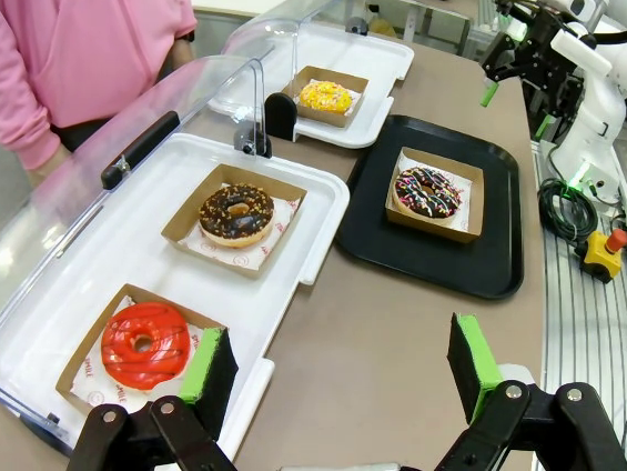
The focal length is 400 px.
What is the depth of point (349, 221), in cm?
53.5
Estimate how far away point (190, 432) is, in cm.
8.2
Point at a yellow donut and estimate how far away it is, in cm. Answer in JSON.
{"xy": [320, 96], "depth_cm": 68.5}
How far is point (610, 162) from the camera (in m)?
0.794
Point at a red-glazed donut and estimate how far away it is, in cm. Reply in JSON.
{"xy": [154, 326], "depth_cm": 36.0}
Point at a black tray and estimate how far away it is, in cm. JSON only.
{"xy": [482, 268], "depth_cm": 50.0}
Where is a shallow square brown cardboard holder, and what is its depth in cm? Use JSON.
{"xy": [411, 220], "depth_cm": 51.3}
